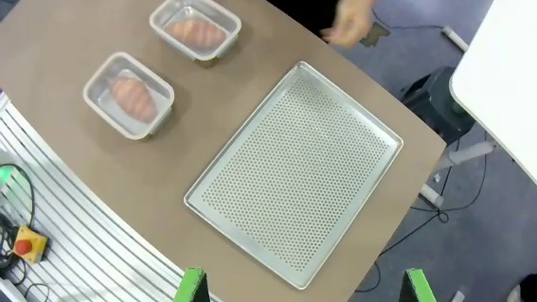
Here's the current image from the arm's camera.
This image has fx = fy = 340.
<question>Moving the golden croissant-shaped bread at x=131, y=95 toward the perforated metal tray at x=291, y=180: up or down, as seen in the picture?</question>
<answer>down</answer>
<question>left or right: which way does the golden croissant-shaped bread go to reach the perforated metal tray at x=291, y=180?</question>
<answer>right</answer>
<question>Does the perforated metal tray at x=291, y=180 measure less than 23 centimetres in width? Reply YES or NO.</question>
<answer>NO</answer>
